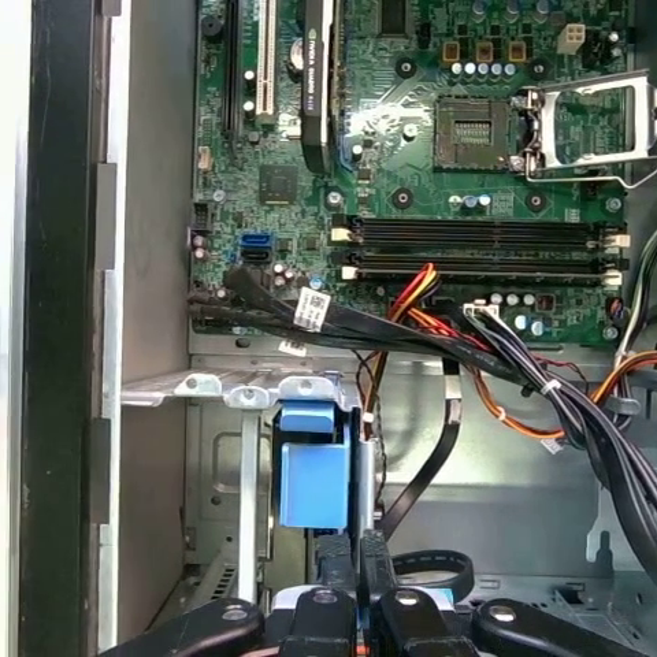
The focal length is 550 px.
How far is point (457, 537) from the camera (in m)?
0.32
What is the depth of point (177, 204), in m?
0.29
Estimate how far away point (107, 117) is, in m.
0.16
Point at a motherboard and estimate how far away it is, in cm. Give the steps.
Position in the image: (371, 130)
Edge pixels: (197, 158), (621, 173)
Apparent span = √((621 − 197)² + (173 − 158)²) = 424 px
True span ≈ 23.5 cm
Distance = focal length × true span / apparent span = 550 × 23.5 / 424 = 30.5 cm
